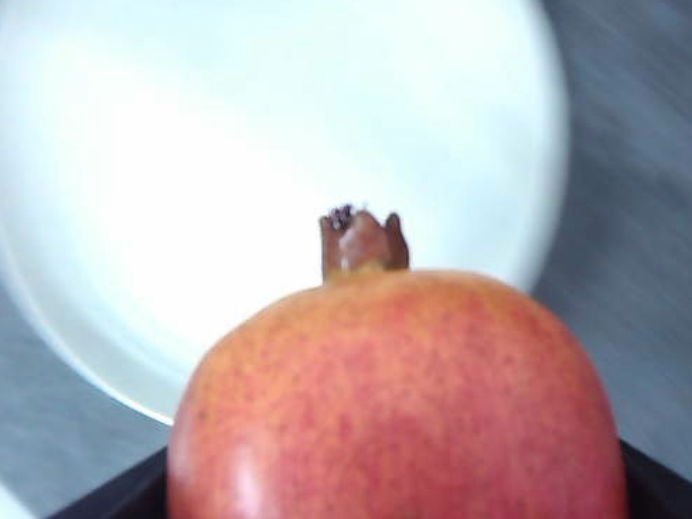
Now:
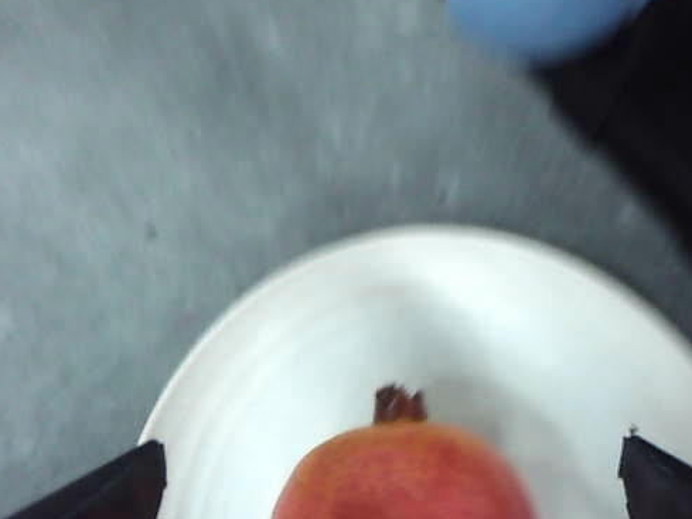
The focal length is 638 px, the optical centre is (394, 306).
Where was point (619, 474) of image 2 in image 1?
on the gripper
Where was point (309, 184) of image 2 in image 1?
out of view
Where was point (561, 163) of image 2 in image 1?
out of view
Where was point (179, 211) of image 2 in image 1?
out of view
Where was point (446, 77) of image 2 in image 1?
out of view
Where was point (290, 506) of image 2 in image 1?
moved
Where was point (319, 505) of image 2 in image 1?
moved
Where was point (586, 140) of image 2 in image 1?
out of view
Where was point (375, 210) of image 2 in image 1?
out of view
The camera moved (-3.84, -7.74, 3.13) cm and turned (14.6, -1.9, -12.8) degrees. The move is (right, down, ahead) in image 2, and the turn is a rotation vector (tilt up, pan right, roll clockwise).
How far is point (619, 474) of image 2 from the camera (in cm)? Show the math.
Same point in image 1: it moves with the camera, so can't triangulate
Depth by eye ≈ 11.6 cm
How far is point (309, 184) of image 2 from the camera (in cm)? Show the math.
Same point in image 1: out of view, so can't triangulate
Depth by eye ≈ 25.0 cm
